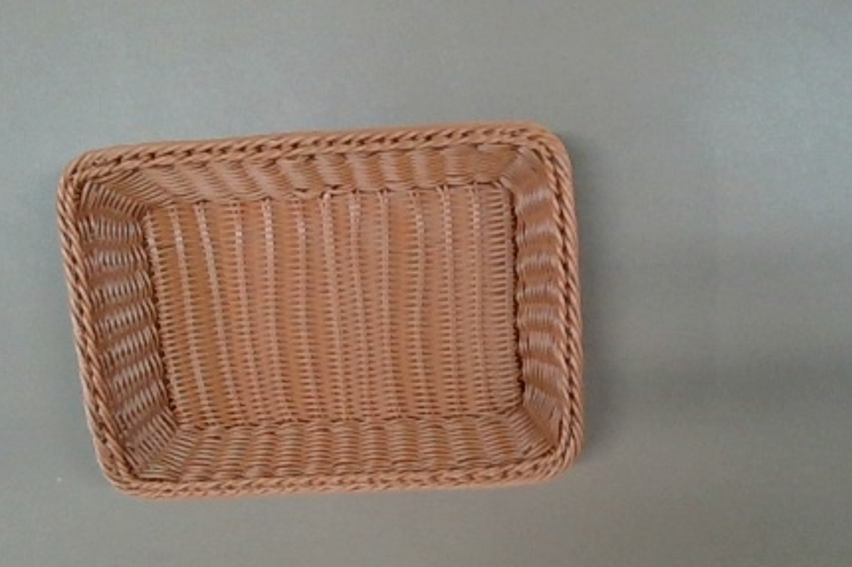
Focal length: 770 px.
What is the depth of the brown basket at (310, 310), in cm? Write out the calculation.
Real span ≈ 34.4 cm
Edge pixels: (76, 325), (577, 300)
Span in the image = √((577 - 76)² + (325 - 300)²) = 502 px
Distance = focal length · real span / span in the image = 770 · 34.4 / 502 = 52.8 cm
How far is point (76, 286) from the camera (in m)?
0.52
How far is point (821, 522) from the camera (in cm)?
60.2
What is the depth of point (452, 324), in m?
0.58
